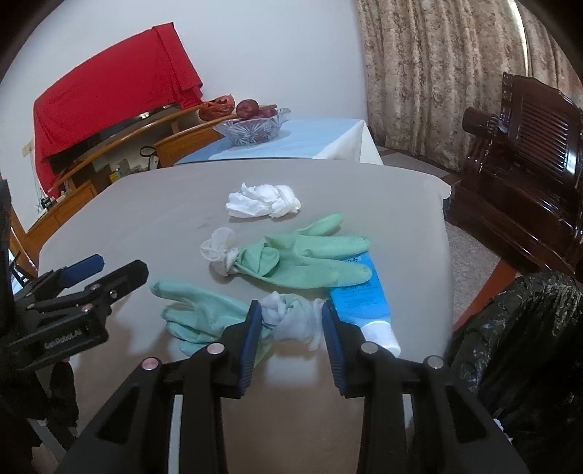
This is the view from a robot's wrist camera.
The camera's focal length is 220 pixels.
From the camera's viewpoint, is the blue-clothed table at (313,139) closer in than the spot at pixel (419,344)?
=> nope
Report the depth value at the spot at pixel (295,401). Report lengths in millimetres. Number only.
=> 124
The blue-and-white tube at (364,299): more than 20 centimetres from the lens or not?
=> nope
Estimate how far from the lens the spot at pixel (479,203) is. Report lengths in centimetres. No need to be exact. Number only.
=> 77
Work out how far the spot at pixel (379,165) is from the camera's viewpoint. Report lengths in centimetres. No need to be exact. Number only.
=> 38
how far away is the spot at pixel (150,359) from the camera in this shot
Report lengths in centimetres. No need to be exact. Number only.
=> 6
